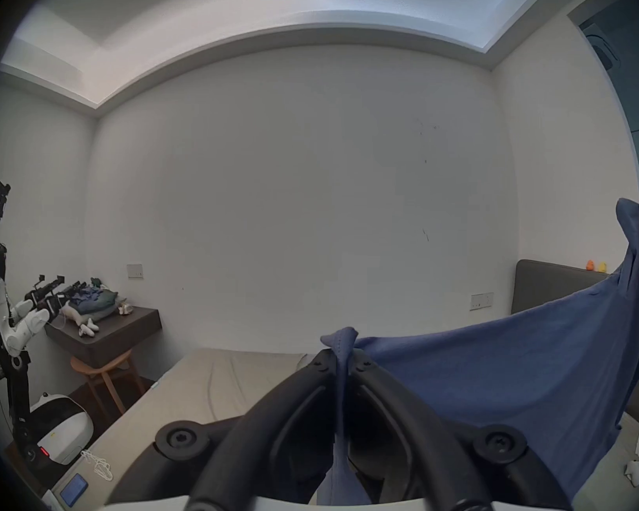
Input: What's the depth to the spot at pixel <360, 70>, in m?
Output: 0.970
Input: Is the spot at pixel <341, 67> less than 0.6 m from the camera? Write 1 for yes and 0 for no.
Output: 0
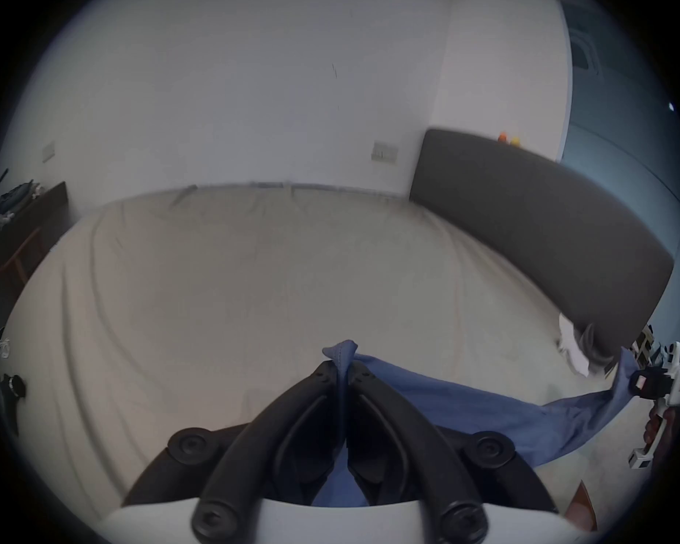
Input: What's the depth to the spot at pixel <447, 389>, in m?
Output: 0.248
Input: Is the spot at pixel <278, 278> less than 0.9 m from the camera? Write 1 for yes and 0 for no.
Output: 1
